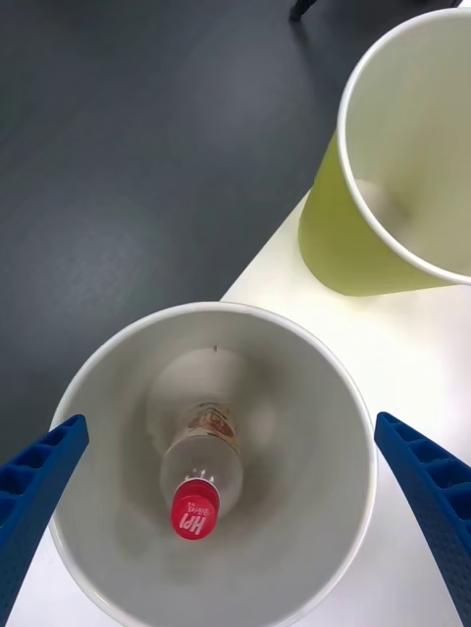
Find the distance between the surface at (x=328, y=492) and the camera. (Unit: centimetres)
Looks like 29.2 cm.
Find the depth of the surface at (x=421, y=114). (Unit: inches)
Around 14.6 in.
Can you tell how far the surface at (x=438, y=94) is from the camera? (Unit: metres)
Maybe 0.345 m.
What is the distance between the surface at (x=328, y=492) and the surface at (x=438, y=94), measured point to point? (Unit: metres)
Close to 0.357 m.
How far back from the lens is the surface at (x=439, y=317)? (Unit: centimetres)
Looks like 50.5 cm.
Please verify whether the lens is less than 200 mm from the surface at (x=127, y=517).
No.
